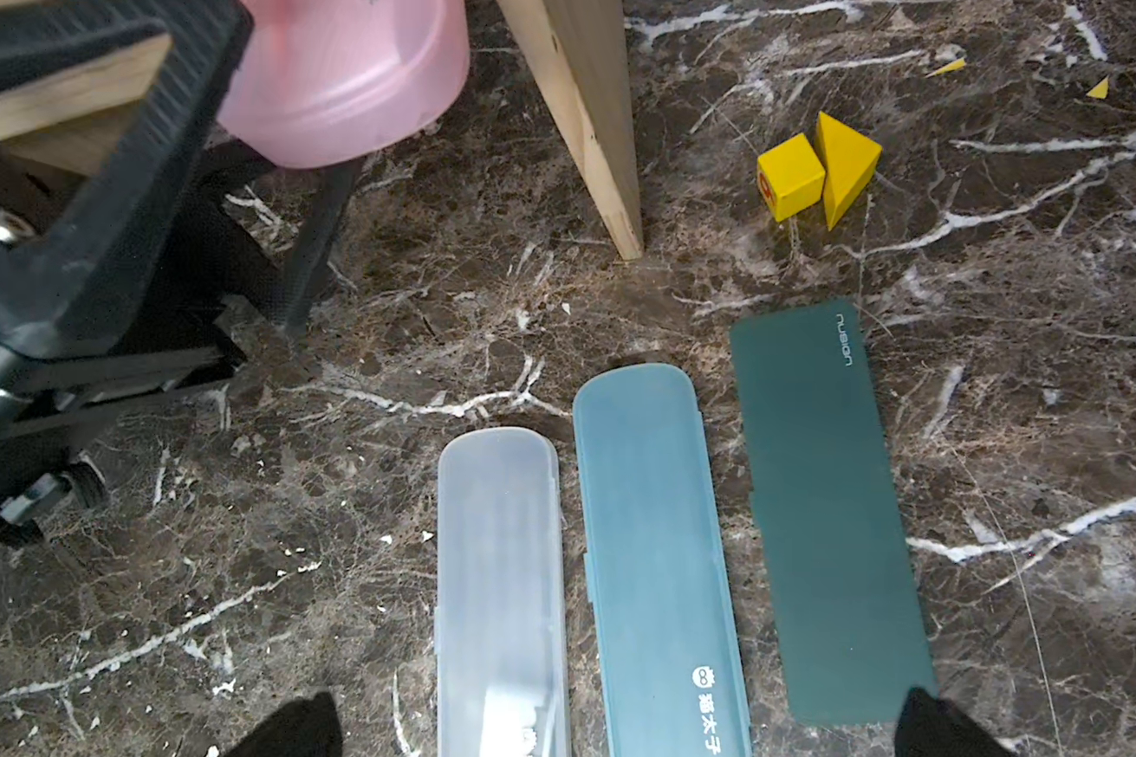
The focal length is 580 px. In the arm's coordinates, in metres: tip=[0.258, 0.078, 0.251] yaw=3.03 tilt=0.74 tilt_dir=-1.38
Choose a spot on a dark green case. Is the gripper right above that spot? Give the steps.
Dark green case: at (822, 500)
Where the gripper would land: (723, 596)
Offset right in the image: about 0.053 m
Offset up in the image: about 0.046 m
Image right, in the arm's axes = (cos(yaw), sin(yaw)) = (cos(3.03), sin(3.03)) = (-0.994, 0.111)
Image up, in the arm's axes = (-sin(yaw), cos(yaw)) = (-0.111, -0.994)
Move = offset right * image right + offset up * image up = 0.053 * (-0.994, 0.111) + 0.046 * (-0.111, -0.994) = (-0.058, -0.040) m
Goal = tip + move = (0.258, 0.078) + (-0.058, -0.040) = (0.200, 0.038) m
Length of the move = sqrt((-0.058)^2 + (-0.040)^2) = 0.070 m
Lined up (within 0.02 m)? 0.070 >= 0.02, so no
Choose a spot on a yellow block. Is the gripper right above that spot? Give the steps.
Yellow block: at (788, 168)
Where the gripper would land: (723, 596)
Offset right in the image: about 0.046 m
Offset up in the image: about 0.220 m
Image right, in the arm's axes = (cos(yaw), sin(yaw)) = (cos(3.03), sin(3.03)) = (-0.994, 0.111)
Image up, in the arm's axes = (-sin(yaw), cos(yaw)) = (-0.111, -0.994)
Move = offset right * image right + offset up * image up = 0.046 * (-0.994, 0.111) + 0.220 * (-0.111, -0.994) = (-0.070, -0.214) m
Goal = tip + move = (0.258, 0.078) + (-0.070, -0.214) = (0.188, -0.136) m
Length of the move = sqrt((-0.070)^2 + (-0.214)^2) = 0.225 m
Lined up (within 0.02 m)? 0.225 >= 0.02, so no
